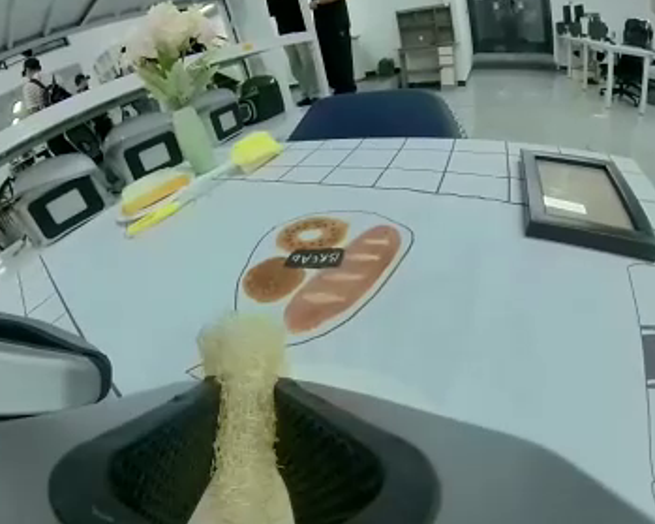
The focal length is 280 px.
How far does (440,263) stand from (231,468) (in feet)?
0.600

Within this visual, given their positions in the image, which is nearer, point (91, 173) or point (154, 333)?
point (154, 333)

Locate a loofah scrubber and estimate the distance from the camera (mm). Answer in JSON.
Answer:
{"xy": [244, 370], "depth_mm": 101}

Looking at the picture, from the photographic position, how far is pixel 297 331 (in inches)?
7.20

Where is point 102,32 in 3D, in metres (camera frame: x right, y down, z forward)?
(-2.906, -3.231, 2.371)

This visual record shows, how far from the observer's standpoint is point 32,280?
0.280m

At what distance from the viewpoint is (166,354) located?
0.176 m

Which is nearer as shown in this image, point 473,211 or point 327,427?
point 327,427

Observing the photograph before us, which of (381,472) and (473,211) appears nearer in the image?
(381,472)

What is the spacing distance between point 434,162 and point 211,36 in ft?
1.190

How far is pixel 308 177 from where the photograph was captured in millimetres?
366

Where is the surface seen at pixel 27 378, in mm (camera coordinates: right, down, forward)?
(-119, 53, 72)

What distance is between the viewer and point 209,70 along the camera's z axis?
387 millimetres

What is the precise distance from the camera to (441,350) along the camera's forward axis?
6.29 inches

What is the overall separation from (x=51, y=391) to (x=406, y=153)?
42.2cm

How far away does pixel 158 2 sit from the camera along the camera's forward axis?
3.070 feet

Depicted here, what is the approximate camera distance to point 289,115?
1503 millimetres

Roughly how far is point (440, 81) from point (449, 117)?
4590 millimetres
